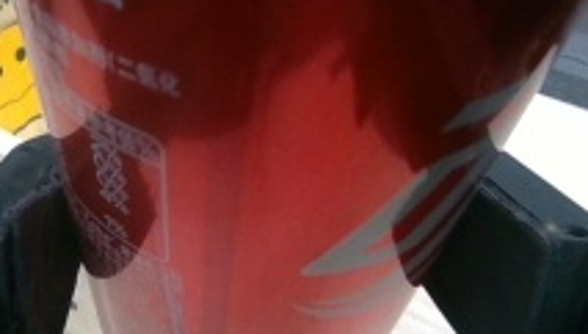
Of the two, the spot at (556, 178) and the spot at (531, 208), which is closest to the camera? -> The spot at (531, 208) is closer to the camera.
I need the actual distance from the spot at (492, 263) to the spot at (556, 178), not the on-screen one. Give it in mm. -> My estimate is 366 millimeters.
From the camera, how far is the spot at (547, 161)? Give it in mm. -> It's 432 millimeters away.
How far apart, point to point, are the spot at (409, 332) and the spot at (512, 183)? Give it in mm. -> Somewhere around 262 millimeters.
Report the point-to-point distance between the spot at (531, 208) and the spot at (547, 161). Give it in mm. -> Roughly 378 millimeters.
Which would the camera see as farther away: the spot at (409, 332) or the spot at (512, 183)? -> My answer is the spot at (409, 332).
